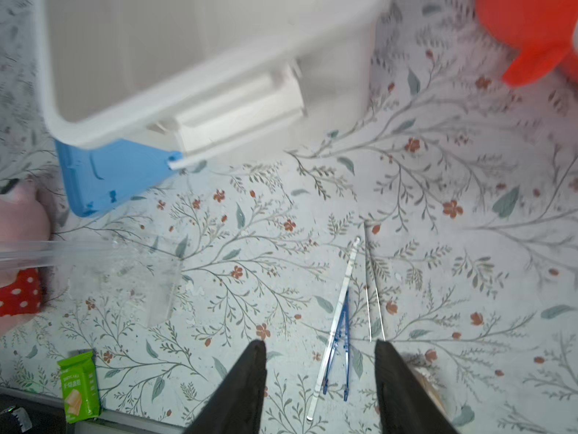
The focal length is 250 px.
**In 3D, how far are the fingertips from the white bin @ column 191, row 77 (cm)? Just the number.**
14.3

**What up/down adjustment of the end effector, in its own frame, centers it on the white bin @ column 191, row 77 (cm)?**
up: 9.0

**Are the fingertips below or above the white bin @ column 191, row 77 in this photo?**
below

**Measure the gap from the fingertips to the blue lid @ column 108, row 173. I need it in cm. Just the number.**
42.8

